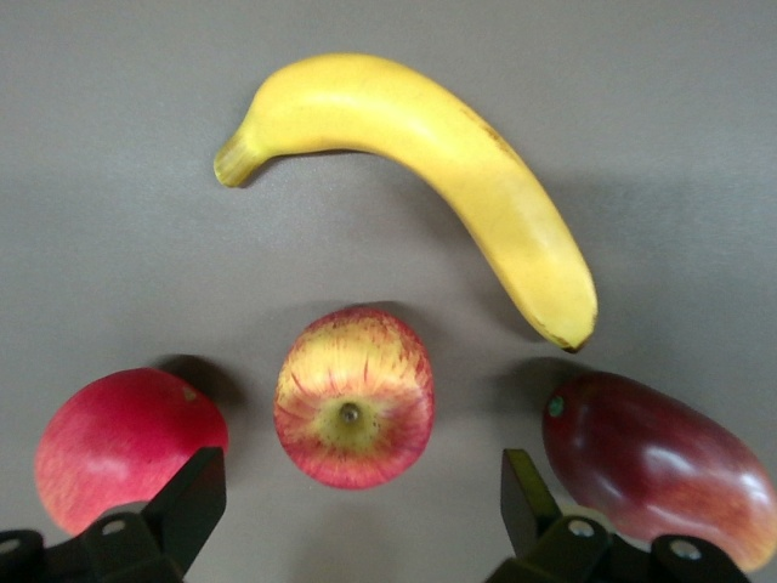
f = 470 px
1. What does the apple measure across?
64 mm
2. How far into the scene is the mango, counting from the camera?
192 mm
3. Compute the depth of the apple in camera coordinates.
183 mm
